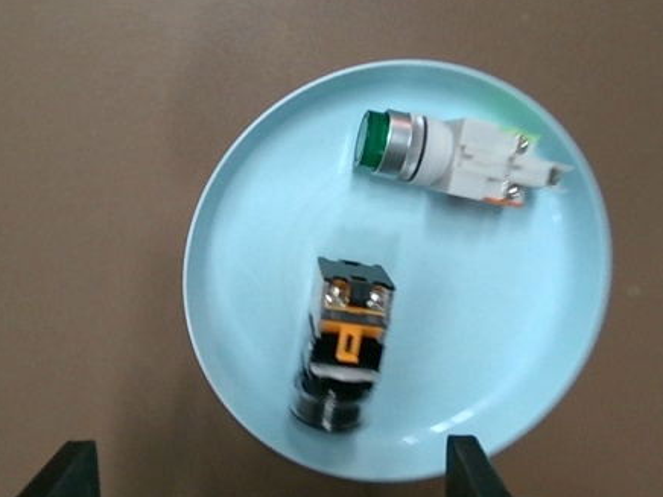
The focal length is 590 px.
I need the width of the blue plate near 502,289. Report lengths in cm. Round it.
18 centimeters
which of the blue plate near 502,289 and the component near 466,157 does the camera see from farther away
The blue plate
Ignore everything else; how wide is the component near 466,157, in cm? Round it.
3 centimeters
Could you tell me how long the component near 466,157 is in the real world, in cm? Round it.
8 centimeters
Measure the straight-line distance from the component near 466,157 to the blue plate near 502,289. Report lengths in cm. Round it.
8 centimeters
